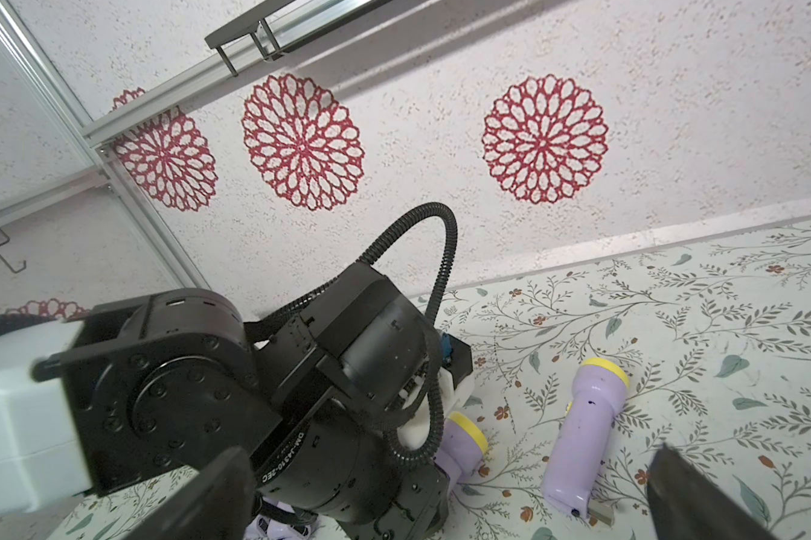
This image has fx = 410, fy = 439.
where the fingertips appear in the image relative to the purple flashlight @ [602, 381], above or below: Below.
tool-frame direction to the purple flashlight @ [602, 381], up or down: Down.
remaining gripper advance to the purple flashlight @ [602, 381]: 209 mm.
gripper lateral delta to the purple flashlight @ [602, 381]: Right: 132 mm.
